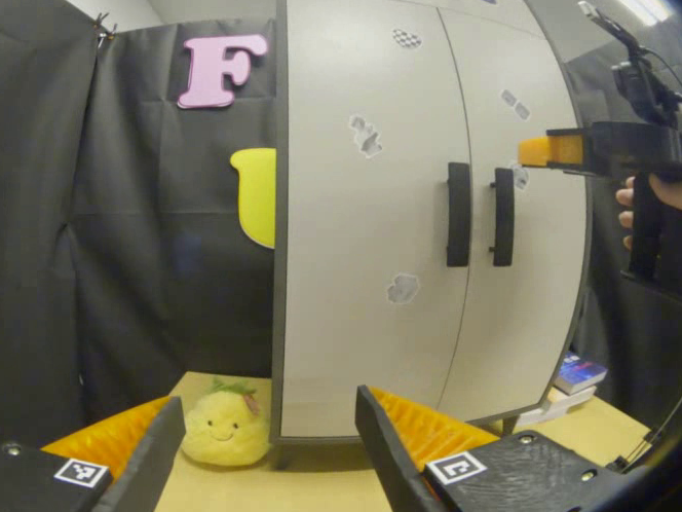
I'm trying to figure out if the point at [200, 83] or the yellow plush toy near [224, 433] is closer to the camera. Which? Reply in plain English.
The yellow plush toy near [224, 433] is nearer the lens.
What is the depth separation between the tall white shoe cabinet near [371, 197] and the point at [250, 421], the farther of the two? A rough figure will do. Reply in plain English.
Close to 0.11 m.
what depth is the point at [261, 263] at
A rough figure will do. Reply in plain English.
Roughly 0.91 m from the viewpoint.
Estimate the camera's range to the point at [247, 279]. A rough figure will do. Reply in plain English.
Somewhere near 0.91 m.
